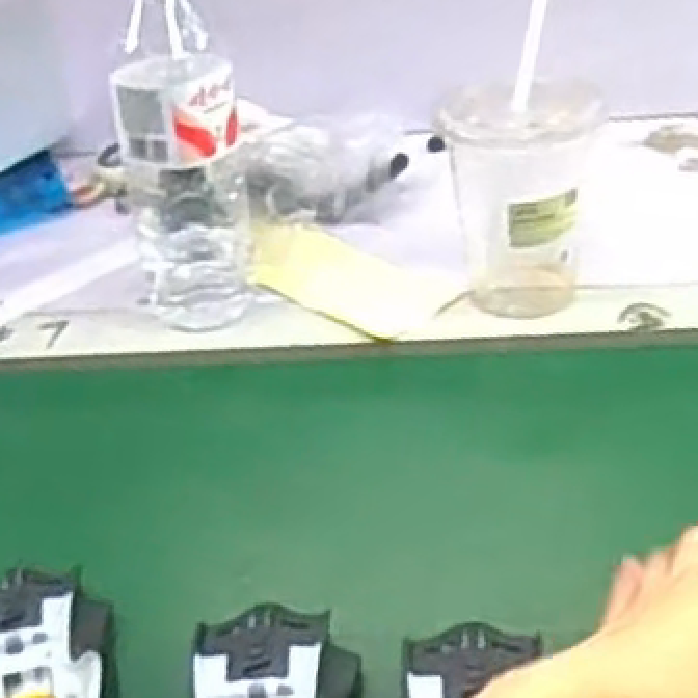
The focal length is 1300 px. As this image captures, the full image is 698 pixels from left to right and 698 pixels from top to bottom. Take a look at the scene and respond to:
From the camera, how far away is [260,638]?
0.544 meters

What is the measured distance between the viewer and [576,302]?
77.5cm

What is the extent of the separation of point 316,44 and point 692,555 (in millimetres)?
584

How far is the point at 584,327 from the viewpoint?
75.1 centimetres

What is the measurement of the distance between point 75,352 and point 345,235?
199 millimetres

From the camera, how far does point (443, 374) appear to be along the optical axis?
764mm

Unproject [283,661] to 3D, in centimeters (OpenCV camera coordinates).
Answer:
(-2.7, 12.7, 52.6)

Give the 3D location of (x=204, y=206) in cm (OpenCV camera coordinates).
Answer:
(-8.9, -8.7, 80.2)

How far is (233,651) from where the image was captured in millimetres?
535

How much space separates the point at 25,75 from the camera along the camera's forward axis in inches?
38.08

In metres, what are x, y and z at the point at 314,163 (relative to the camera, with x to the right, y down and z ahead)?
(-0.023, -0.124, 0.874)

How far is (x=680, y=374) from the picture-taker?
768 mm

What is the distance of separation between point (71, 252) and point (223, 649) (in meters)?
0.423

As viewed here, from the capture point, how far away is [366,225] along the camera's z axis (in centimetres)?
87.8

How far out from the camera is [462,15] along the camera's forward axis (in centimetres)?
94.4
